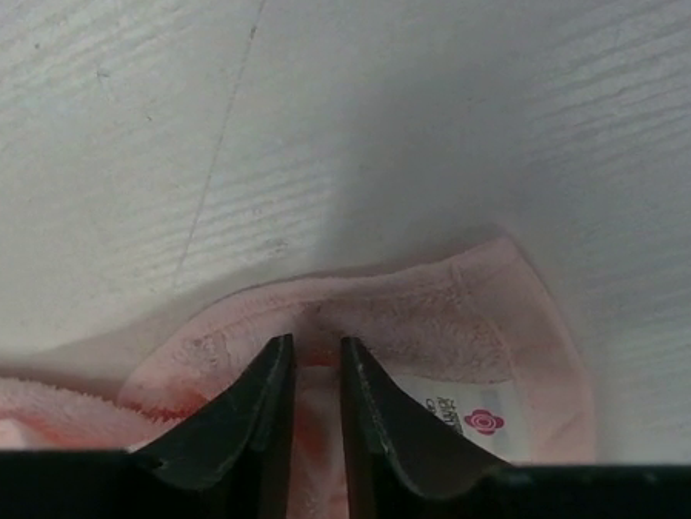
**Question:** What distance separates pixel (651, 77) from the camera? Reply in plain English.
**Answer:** The depth is 110 mm.

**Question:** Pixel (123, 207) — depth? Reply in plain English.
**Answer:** Roughly 145 mm from the viewpoint.

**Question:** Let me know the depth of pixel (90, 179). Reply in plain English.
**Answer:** Looks like 143 mm.

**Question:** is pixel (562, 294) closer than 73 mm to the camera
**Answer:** No.

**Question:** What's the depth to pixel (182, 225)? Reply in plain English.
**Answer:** I'd say 145 mm.

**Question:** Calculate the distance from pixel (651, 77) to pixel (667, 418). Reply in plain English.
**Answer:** 83 mm or so.

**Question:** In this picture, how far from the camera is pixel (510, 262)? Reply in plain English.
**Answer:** Estimated at 133 mm.

